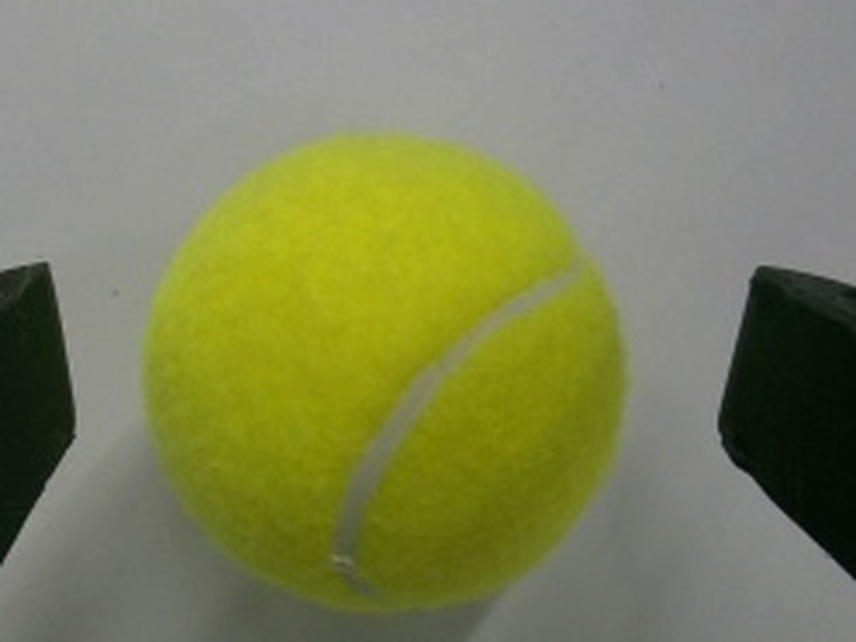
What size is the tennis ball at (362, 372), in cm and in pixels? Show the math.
True size ≈ 5.9 cm
Edges: (146, 372), (623, 372)
Size in the image = 623 − 146 = 477 px
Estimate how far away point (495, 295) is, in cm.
8.1
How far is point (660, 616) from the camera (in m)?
0.138
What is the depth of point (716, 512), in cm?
14.4
